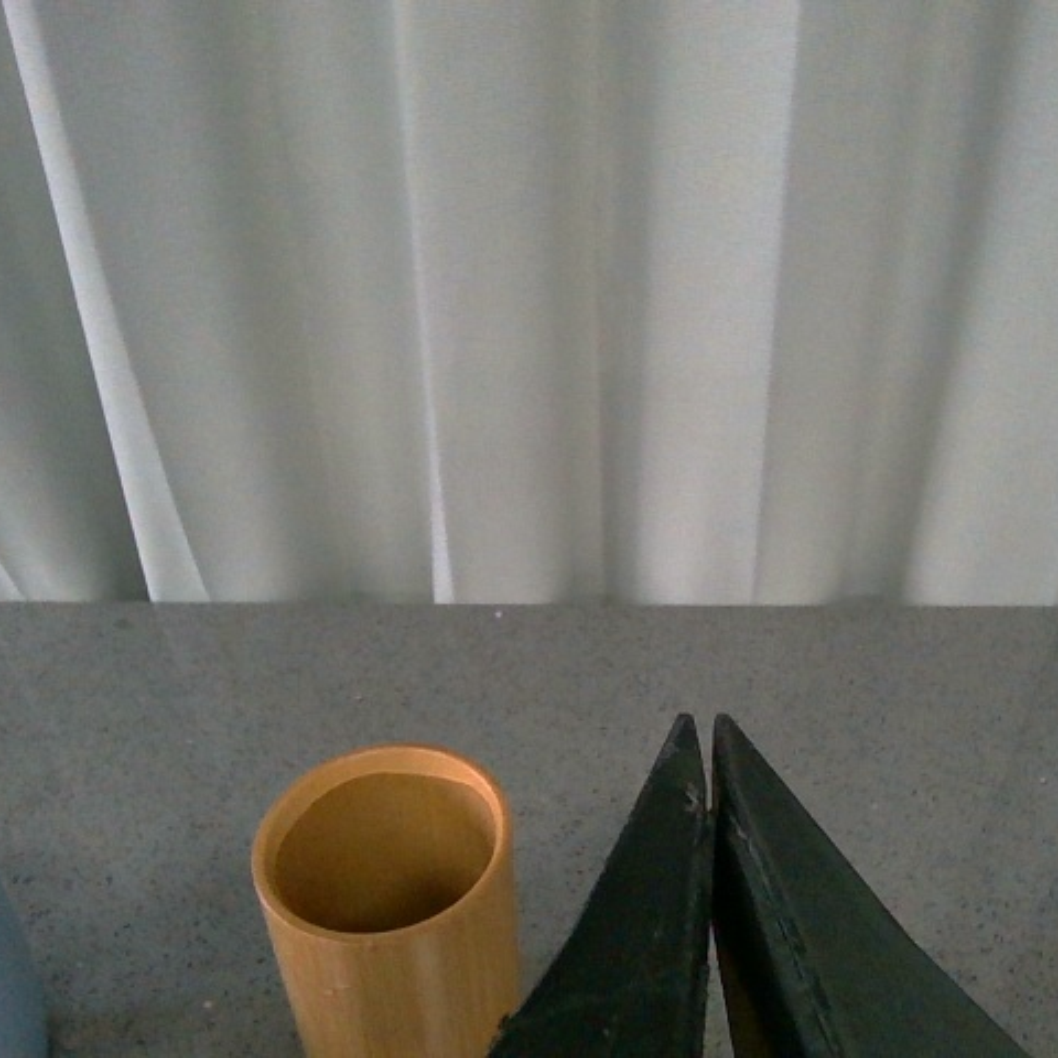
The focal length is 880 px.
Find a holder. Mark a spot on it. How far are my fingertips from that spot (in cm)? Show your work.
Where the fingertips would meet: pixel (676, 737), depth ≈ 10.0 cm
Holder: pixel (393, 900), depth ≈ 32.9 cm
Ahead = object depth − fingertip depth = 32.9 − 10.0 = 22.9 cm
Right of the fingertips ≈ -8.8 cm
Down from the fingertips ≈ 11.3 cm
Total distance = √(ahead² + right² + down²) = √(22.9² + (-8.8)² + 11.3²) = 27.0 cm
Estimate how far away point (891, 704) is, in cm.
52.5
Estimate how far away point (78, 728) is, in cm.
50.5
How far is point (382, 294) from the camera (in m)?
0.536
